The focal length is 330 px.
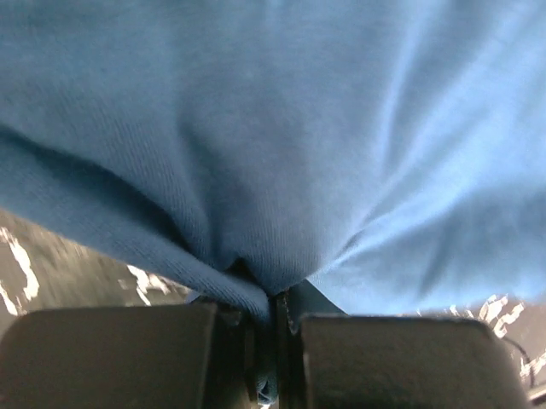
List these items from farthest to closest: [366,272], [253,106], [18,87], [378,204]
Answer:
1. [366,272]
2. [378,204]
3. [253,106]
4. [18,87]

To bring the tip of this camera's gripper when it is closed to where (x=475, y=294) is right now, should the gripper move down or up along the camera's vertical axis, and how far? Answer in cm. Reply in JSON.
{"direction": "down", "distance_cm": 3.1}

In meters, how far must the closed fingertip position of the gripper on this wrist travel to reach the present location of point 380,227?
0.055

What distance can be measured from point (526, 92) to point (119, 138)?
187 millimetres

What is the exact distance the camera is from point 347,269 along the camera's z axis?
16.8cm

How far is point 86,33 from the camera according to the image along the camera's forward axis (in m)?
0.094

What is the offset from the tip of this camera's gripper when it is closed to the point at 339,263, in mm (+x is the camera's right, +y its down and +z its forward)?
(34, 8, 14)

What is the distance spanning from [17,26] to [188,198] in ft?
0.209

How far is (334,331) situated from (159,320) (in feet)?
0.057

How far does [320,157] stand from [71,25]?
8.9cm

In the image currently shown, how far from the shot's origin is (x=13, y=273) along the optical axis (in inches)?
5.26

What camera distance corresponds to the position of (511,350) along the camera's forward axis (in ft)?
1.270

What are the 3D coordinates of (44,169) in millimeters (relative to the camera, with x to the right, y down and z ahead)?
(-65, -11, 93)

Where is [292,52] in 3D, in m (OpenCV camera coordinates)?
(0.006, -0.056, 0.119)

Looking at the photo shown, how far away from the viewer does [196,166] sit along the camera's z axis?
0.110m

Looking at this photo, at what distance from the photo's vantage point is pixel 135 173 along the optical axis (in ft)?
0.328

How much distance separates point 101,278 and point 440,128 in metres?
0.170

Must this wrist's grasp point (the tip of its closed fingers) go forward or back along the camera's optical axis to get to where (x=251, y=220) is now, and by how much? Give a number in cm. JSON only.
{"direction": "back", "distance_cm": 3.9}

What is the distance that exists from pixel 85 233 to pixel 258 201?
0.052m

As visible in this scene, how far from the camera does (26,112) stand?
0.298 ft

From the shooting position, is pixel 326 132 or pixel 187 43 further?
pixel 326 132

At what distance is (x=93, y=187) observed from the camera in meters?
0.097

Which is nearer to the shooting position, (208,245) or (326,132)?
(208,245)

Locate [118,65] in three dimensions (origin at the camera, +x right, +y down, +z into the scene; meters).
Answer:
(-0.046, -0.042, 0.098)

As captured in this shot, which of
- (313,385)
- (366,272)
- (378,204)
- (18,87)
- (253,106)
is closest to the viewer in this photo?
(313,385)

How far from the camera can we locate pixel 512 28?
0.146 m
